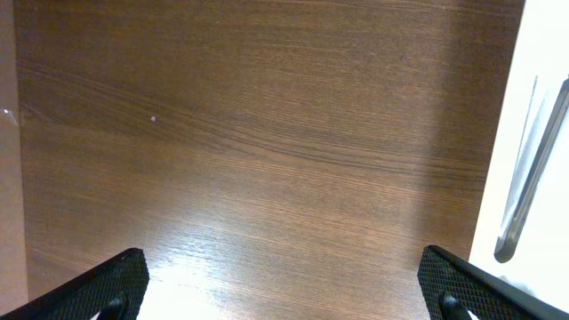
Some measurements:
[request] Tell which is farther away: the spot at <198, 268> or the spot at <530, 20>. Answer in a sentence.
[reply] The spot at <198, 268> is deeper.
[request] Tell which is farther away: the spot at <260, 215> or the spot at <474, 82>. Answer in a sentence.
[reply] The spot at <260, 215> is deeper.
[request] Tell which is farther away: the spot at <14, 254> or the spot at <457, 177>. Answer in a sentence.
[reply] The spot at <14, 254> is deeper.
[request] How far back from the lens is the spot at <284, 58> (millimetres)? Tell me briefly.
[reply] Estimated at 311 mm.
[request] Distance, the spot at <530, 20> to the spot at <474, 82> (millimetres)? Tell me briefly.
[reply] Somewhere around 66 mm.
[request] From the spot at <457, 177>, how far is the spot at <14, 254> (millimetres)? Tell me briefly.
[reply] About 620 mm.
